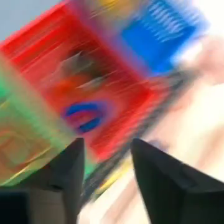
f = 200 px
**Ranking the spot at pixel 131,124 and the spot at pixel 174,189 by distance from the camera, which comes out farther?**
The spot at pixel 131,124.

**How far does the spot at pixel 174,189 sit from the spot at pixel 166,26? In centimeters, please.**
About 28.7 cm.

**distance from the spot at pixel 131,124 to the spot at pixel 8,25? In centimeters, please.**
About 34.1 cm.

